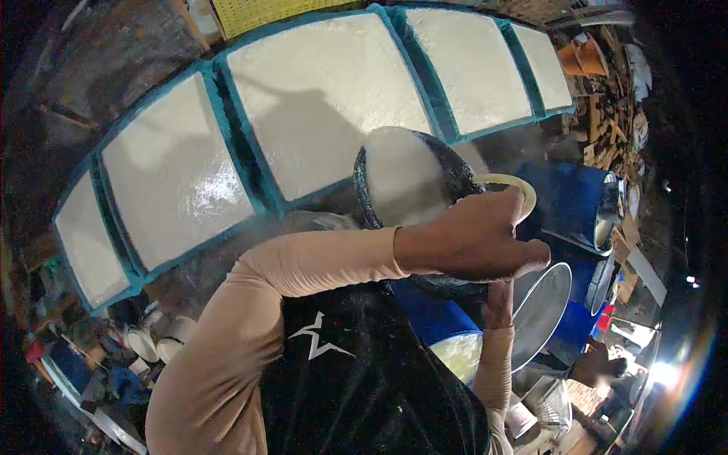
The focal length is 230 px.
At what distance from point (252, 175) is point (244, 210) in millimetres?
97

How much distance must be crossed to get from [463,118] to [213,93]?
73.7cm

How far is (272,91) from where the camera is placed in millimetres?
503

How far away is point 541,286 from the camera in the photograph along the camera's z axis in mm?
1189

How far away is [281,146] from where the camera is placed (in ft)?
1.78

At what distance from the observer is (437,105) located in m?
0.59

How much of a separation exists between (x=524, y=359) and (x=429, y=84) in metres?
2.14

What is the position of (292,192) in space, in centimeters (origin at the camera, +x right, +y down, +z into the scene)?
(-14.6, -9.0, 58.1)

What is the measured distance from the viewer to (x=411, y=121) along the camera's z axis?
594 millimetres

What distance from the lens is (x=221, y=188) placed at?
544 millimetres

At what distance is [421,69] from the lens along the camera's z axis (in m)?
0.56

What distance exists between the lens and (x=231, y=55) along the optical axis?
1.448 ft

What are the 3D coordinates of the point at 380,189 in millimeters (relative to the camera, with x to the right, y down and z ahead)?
(67, -82, 494)

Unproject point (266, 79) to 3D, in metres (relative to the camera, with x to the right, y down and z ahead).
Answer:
(-0.216, -0.384, 0.487)

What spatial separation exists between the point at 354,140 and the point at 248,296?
490 mm

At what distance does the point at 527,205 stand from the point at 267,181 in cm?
55.1

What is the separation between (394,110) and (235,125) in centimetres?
42.7

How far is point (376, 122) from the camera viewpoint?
579 mm
